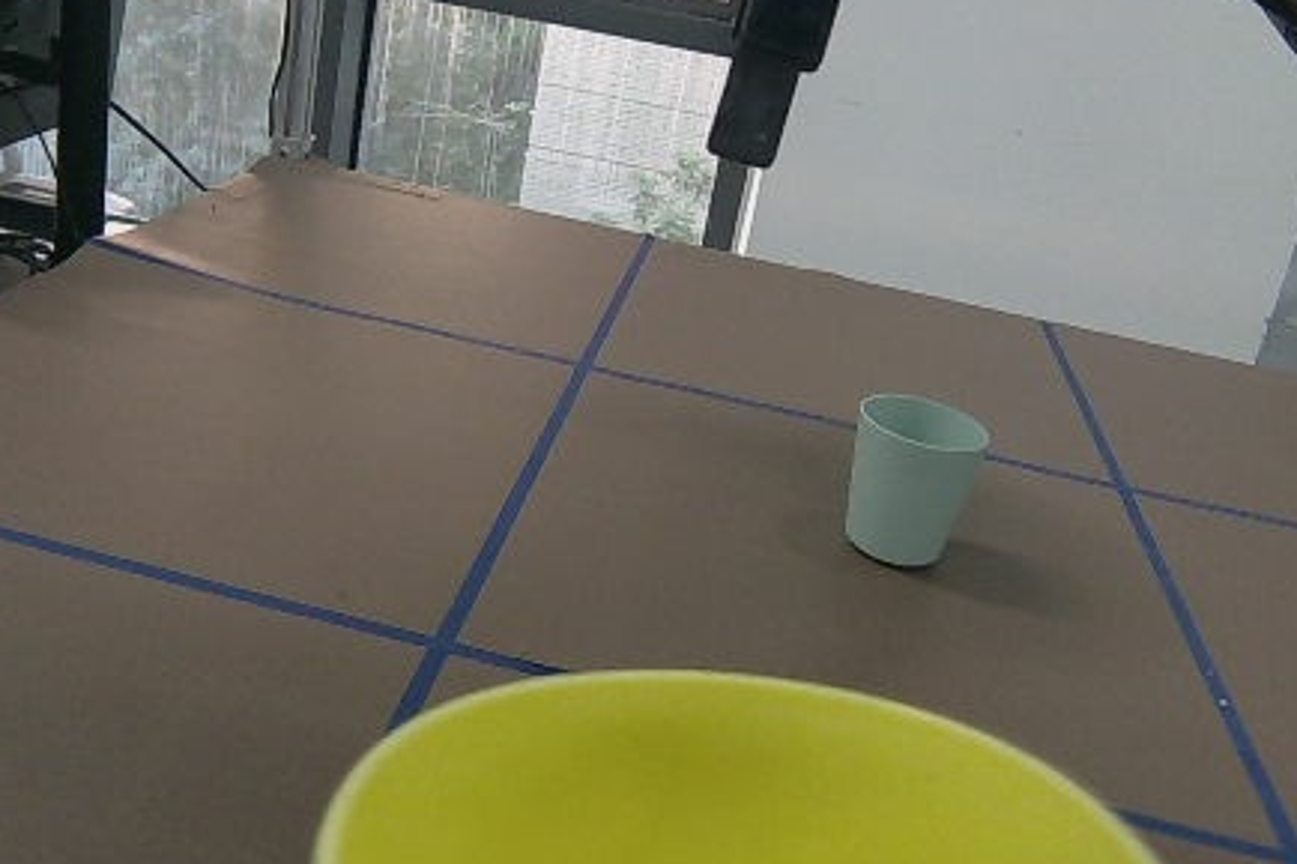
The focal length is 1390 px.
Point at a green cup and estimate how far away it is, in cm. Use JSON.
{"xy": [921, 449], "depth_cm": 79.1}
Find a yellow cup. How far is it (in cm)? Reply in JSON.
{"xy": [602, 838], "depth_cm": 14.2}
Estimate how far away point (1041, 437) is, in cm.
106.0
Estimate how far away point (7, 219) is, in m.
1.258
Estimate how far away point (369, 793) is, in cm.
12.9
